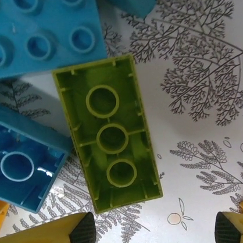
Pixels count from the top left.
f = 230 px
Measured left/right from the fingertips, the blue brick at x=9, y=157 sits 5.9 centimeters left.
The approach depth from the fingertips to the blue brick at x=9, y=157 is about 0.9 centimeters.
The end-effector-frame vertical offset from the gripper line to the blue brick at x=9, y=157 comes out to 2.6 centimeters up.
